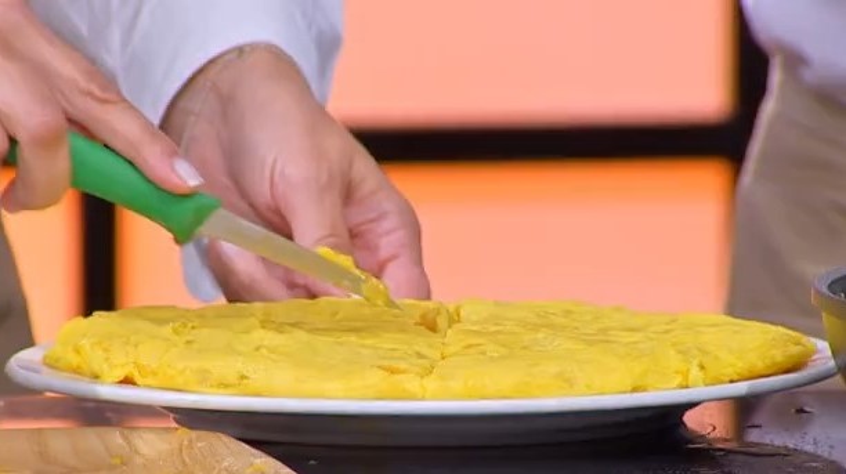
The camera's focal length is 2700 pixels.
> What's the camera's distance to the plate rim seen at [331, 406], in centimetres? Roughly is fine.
92 cm.
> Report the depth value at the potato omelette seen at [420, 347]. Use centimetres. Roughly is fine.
101 cm.
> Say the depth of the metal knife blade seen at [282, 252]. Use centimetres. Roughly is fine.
108 cm.
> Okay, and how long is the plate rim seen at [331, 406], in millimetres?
287 mm.
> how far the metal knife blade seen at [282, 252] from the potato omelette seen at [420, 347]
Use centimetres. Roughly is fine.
9 cm.
